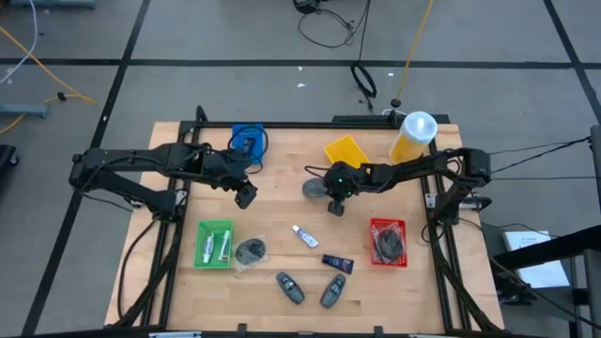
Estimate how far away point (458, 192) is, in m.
0.80
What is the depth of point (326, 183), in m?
0.92
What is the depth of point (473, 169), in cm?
68.4
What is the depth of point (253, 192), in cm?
74.2
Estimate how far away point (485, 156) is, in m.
0.69
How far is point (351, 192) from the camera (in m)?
0.93
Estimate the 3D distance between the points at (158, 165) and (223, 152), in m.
0.14
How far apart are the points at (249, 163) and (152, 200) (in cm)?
33.9
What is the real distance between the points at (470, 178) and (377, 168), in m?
0.24
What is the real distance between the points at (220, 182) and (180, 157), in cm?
12.8
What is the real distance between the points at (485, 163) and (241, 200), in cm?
58.0
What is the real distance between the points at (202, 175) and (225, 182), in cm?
10.3
